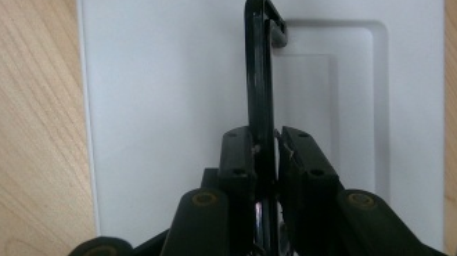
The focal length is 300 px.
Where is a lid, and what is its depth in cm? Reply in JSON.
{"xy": [164, 78], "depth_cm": 13.2}
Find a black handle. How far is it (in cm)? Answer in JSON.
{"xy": [259, 62], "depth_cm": 8.4}
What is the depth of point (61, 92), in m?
0.151
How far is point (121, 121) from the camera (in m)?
0.131
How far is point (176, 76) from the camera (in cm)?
13.3
